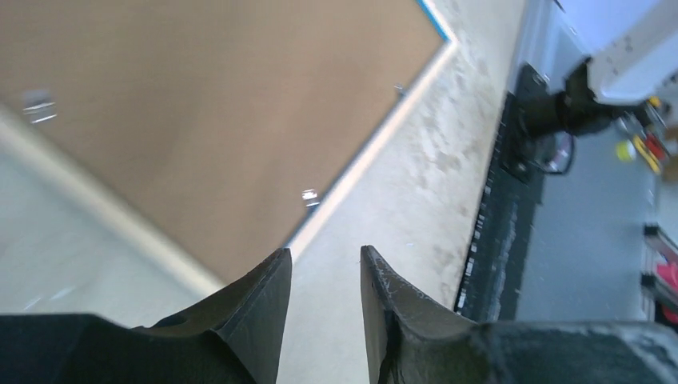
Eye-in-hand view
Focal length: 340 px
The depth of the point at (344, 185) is 36.0 centimeters.
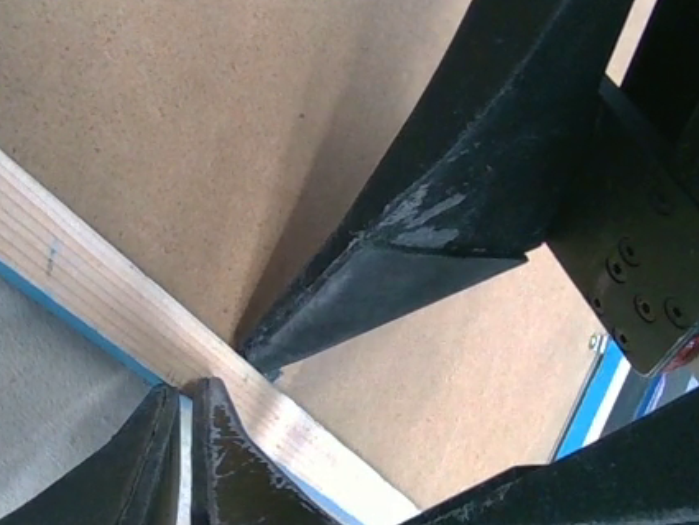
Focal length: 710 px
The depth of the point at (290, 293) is 15.5 centimeters.
